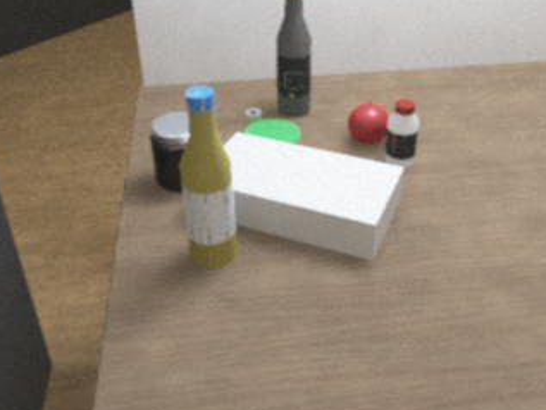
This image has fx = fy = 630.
> Let me know whether the box @ column 312, row 195 is farther from the camera than 50 cm. Reply YES or NO.
YES
> Say the depth of the coaster @ column 274, row 131. Use cm. Roughly is fine.
107
> The bottle @ column 402, row 135: less than 60 cm from camera? Reply YES or NO.
NO
> Is the separation between the spot at column 164, row 135 and the camera under 200 cm? Reply YES or NO.
YES
